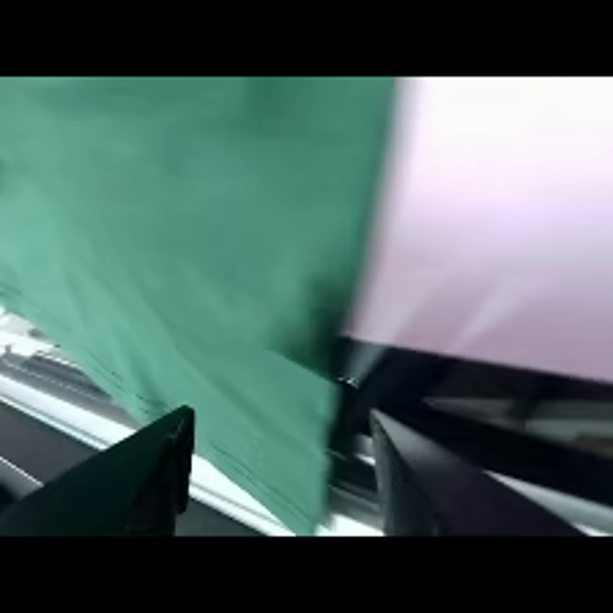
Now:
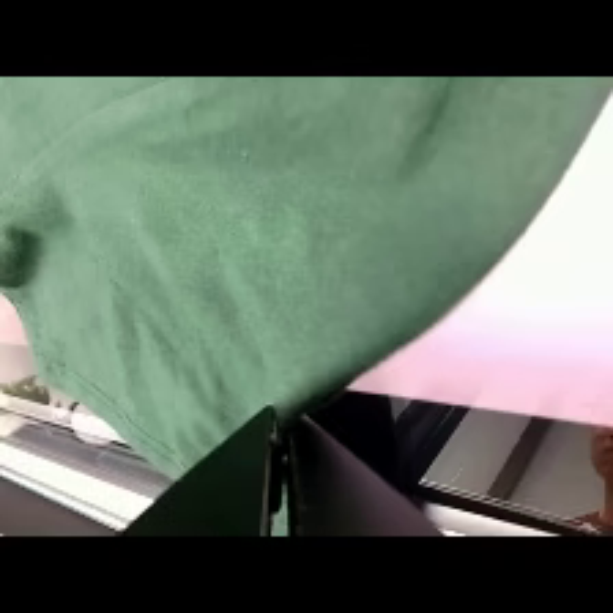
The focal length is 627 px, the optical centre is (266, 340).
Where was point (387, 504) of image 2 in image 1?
on the gripper
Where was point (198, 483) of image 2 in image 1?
on the gripper
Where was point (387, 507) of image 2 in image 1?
on the gripper
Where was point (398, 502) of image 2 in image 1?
on the gripper
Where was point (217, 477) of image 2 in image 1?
on the gripper
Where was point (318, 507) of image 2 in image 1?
on the gripper
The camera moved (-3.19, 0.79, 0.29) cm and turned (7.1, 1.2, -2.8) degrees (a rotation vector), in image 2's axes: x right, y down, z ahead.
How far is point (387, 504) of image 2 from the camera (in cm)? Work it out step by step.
Same point in image 1: it moves with the camera, so can't triangulate
Depth by eye ~ 13.1 cm
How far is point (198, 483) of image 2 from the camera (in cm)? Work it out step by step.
Same point in image 1: it moves with the camera, so can't triangulate
Depth by eye ~ 13.9 cm
